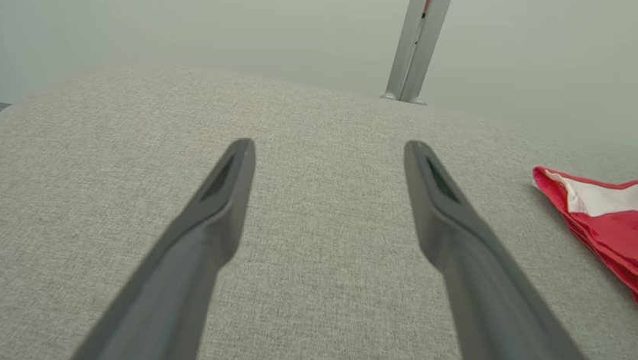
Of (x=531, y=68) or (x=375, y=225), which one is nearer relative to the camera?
(x=375, y=225)

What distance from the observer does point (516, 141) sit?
41.6cm

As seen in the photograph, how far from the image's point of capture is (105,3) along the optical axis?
0.69m

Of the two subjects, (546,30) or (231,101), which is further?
(546,30)

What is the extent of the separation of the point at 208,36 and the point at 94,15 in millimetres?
232

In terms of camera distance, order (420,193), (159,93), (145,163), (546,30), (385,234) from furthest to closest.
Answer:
1. (546,30)
2. (159,93)
3. (145,163)
4. (385,234)
5. (420,193)

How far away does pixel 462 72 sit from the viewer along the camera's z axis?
756 mm

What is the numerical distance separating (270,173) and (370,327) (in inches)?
5.42

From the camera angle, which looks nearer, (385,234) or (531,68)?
(385,234)

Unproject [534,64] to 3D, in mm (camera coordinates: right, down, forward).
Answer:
(440, -235, 738)

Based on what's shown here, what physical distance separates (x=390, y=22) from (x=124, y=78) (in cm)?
49.8

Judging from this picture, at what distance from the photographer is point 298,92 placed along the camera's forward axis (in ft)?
1.46

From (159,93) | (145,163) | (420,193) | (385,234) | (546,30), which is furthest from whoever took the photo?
(546,30)

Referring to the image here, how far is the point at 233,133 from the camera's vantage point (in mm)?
339

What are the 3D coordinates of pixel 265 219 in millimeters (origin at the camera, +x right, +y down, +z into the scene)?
(-37, 26, 263)

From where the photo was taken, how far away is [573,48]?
714 mm

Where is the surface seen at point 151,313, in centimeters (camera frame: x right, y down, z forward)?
(-2.7, 2.1, 6.3)

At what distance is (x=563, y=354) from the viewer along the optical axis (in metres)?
0.06

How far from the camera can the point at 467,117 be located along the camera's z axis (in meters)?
0.45

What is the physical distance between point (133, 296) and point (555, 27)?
0.85 meters

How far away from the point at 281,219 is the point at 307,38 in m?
0.55

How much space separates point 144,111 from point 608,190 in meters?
0.42

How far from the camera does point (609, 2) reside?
0.66 meters
